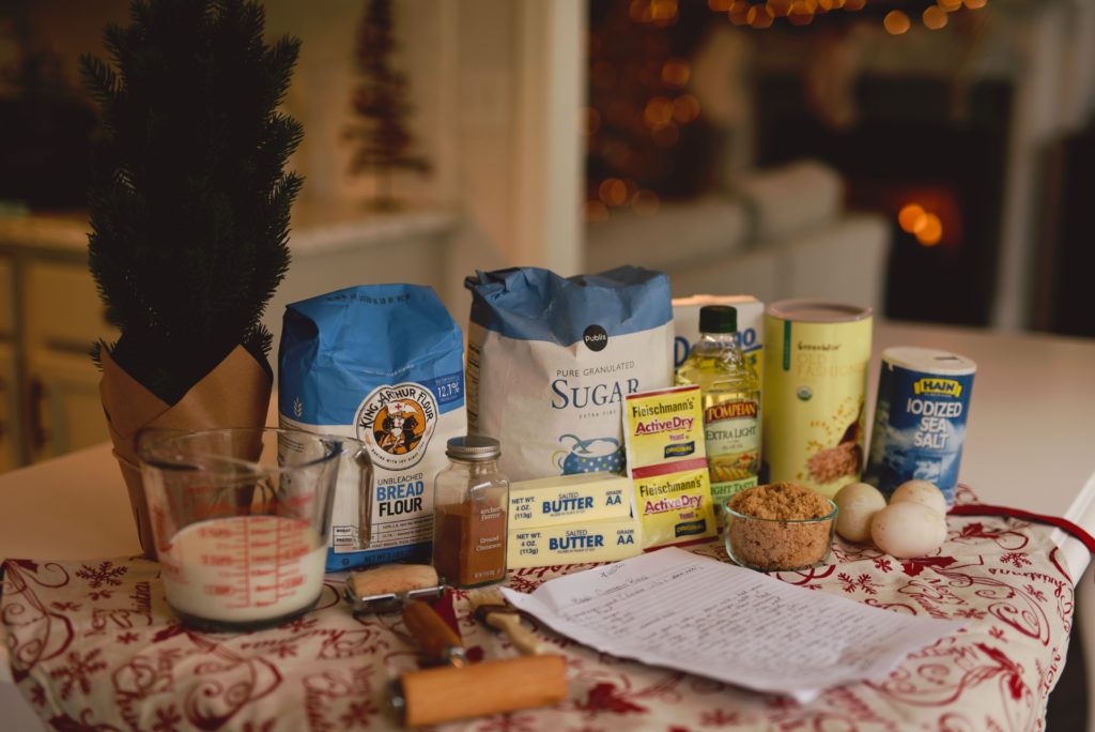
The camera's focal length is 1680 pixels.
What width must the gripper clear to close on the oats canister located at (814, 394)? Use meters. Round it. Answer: About 0.09 m.
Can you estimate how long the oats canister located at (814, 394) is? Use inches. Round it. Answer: Around 7 in long.
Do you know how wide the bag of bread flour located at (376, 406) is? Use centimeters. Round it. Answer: Looks like 15 cm.
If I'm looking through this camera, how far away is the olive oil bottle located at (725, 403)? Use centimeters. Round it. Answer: It's about 152 cm away.
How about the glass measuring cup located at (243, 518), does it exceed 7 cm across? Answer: yes
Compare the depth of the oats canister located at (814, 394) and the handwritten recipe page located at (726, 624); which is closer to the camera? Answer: The handwritten recipe page, I think.
